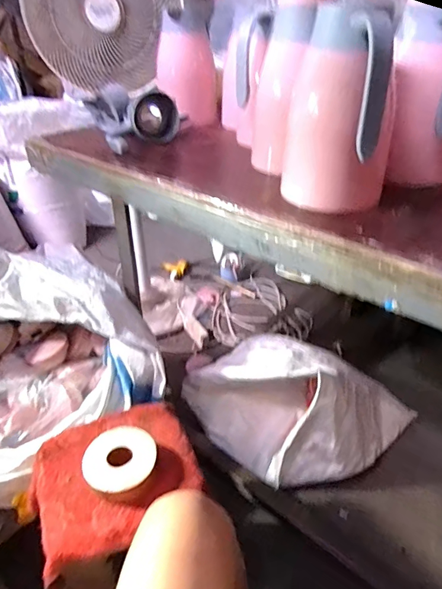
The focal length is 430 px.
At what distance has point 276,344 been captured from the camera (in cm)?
102.0

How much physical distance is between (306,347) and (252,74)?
0.59m

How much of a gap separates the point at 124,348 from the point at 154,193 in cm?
31.1

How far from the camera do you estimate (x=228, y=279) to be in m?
1.78

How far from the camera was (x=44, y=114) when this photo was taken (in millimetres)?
1878

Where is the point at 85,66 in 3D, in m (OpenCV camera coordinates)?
(-0.330, -0.555, 1.068)

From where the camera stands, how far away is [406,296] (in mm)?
469

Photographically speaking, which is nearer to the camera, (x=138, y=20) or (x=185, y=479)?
(x=185, y=479)

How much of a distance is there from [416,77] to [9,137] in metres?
1.72

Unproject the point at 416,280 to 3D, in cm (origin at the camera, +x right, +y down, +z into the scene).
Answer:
(20.5, -1.4, 45.6)

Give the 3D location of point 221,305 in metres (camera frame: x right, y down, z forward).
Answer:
(0.001, 0.041, 1.611)

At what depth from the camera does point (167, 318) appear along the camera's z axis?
1541 mm

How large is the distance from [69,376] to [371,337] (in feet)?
3.37

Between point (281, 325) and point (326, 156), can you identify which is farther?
point (281, 325)

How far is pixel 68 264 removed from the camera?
0.87m

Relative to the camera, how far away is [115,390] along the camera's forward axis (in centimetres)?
82.3

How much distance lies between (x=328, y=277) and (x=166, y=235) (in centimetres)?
139.1

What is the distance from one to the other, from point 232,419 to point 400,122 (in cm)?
72.7

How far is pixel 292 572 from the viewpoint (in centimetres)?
83.9

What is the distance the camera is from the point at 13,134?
1.81m

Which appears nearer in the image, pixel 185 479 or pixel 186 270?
pixel 185 479

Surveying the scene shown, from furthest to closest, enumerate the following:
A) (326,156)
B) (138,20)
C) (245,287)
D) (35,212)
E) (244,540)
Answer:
(35,212) > (245,287) > (138,20) > (244,540) > (326,156)

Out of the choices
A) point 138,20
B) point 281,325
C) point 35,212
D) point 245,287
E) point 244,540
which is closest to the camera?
point 244,540
